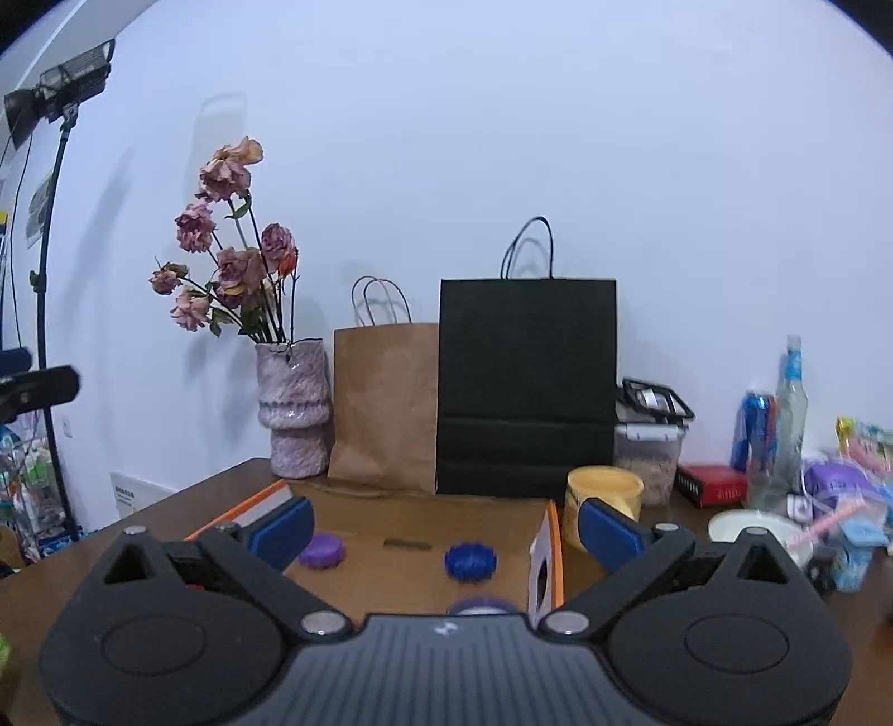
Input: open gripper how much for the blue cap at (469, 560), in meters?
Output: 0.053 m
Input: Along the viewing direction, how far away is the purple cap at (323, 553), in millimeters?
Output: 416 mm
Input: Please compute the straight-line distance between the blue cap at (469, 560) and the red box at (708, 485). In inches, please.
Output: 15.1 in
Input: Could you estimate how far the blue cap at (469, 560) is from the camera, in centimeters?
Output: 40.6 cm
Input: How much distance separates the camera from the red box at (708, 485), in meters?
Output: 0.521 m
